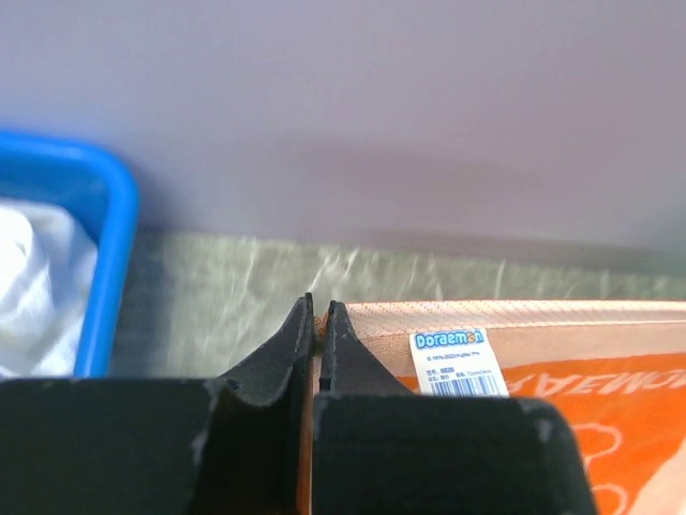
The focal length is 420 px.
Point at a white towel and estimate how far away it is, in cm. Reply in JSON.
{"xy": [48, 256], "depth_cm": 28.5}
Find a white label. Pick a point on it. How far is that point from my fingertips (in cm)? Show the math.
Where the fingertips would meet: at (324, 310), depth ≈ 14.9 cm
White label: at (456, 364), depth ≈ 16.3 cm
Forward = object depth − fingertip depth = 16.3 − 14.9 = 1.4 cm
Right of the fingertips ≈ 5.0 cm
Down from the fingertips ≈ 2.3 cm
Total distance = √(forward² + right² + down²) = √(1.4² + 5.0² + 2.3²) = 5.7 cm
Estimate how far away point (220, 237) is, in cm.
41.1
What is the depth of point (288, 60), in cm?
21.4
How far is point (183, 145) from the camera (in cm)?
28.4
